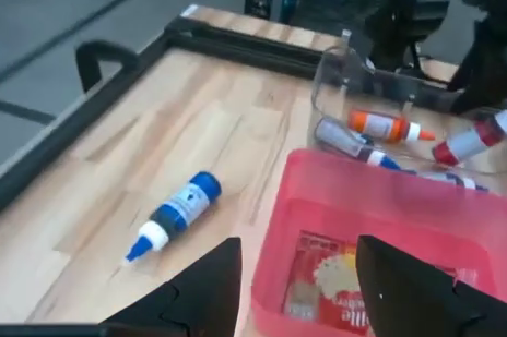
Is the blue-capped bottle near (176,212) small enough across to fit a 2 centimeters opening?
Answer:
No
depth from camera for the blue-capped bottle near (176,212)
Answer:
About 34.9 centimeters.
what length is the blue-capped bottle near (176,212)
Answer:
12.0 centimeters or so.
